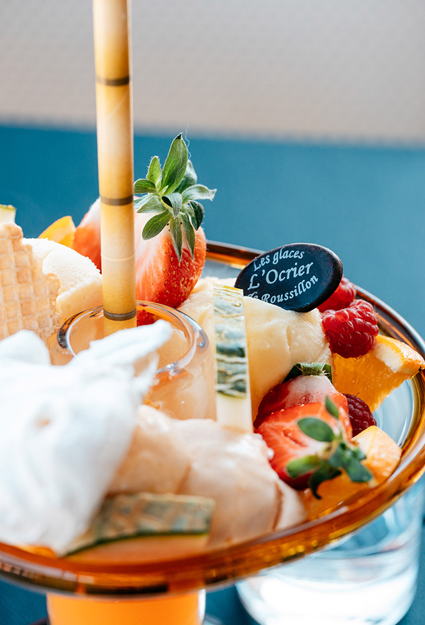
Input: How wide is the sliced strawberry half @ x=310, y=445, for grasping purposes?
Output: 33mm
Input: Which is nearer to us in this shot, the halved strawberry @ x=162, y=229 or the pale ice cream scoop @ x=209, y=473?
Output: the pale ice cream scoop
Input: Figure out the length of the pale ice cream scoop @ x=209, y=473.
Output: 49mm
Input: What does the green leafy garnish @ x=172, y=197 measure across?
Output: 28mm
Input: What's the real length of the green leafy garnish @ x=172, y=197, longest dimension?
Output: 45mm
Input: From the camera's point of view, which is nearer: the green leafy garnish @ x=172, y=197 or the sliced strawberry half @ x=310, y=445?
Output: the sliced strawberry half
